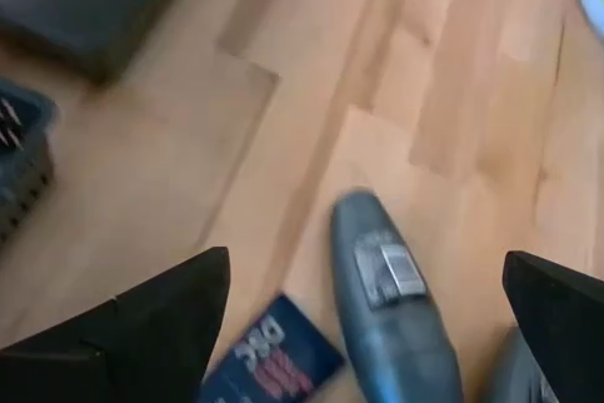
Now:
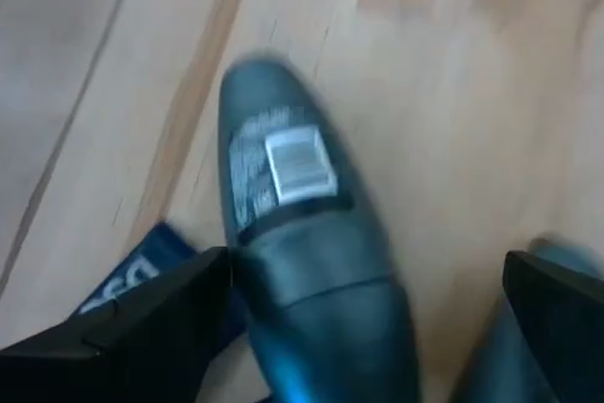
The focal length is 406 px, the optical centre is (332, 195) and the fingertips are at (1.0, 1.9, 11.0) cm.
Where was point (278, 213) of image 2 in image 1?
[399, 298]
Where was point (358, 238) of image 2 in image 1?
[436, 318]
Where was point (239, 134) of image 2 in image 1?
[361, 242]
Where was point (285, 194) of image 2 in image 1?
[402, 287]
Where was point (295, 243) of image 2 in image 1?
[405, 319]
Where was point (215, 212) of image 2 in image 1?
[317, 289]
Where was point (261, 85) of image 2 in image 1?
[370, 211]
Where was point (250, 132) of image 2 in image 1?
[369, 242]
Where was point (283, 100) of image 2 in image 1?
[383, 224]
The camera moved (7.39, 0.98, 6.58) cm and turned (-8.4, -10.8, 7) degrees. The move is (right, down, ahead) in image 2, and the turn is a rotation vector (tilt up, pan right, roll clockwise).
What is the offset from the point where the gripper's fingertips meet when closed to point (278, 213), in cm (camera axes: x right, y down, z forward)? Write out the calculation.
In image 1: (399, 298)
Lens distortion: small
With the camera's turn undone = (399, 298) rotated by (8.4, 10.8, -7) degrees = (487, 226)
Shift in x = 487 - 278 = 209 px
Pixels from centre = 487 - 332 = 155 px
Depth = (focal length · move right - pixels from centre · move ahead) / shift = (406 · 7.39 - 155 · 6.58) / 209 = (3000.34 - 1019.9) / 209 = 1980.44 / 209 = 9.5 cm
Right of the camera = (x - centre x) · depth / focal length = (278 - 332) · 9.5 / 406 = -1.3 cm
Down from the camera = (y - centre y) · depth / focal length = (213 - 195) · 9.5 / 406 = 0.4 cm
Offset = (right, down, depth) - fingertips = (-1.3, 0.4, 9.5) - (1.0, 1.9, 11.0) = (-2.3, -1.5, -1.5) cm
Would the fingertips close on that exact spot? no
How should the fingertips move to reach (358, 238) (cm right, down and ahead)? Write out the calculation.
In image 1: (436, 318)
Lens distortion: small
With the camera's turn undone = (436, 318) rotated by (8.4, 10.8, -7) degrees = (529, 243)
Shift in x = 529 - 358 = 171 px
Pixels from centre = 529 - 332 = 197 px
Depth = (focal length · move right - pixels from centre · move ahead) / shift = (406 · 7.39 - 197 · 6.58) / 171 = (3000.34 - 1296.26) / 171 = 1704.08 / 171 = 10.0 cm
Right of the camera = (x - centre x) · depth / focal length = (358 - 332) · 10.0 / 406 = 0.6 cm
Down from the camera = (y - centre y) · depth / focal length = (238 - 195) · 10.0 / 406 = 1.1 cm
Offset = (right, down, depth) - fingertips = (0.6, 1.1, 10.0) - (1.0, 1.9, 11.0) = (-0.4, -0.8, -1.0) cm
Would the fingertips close on that exact spot? maybe
